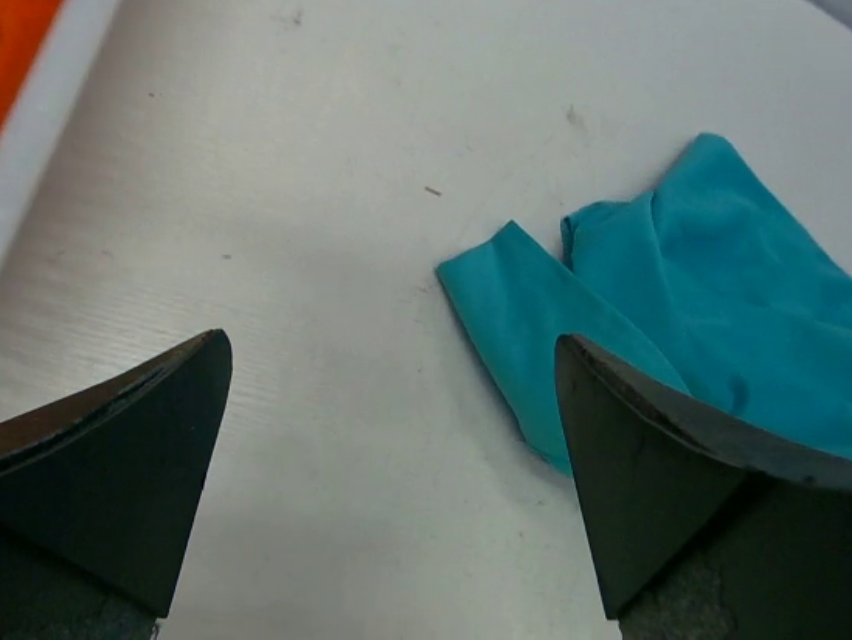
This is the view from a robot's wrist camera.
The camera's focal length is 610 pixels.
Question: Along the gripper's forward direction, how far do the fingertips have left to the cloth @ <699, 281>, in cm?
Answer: 18.1 cm

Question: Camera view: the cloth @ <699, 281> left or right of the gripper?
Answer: Right

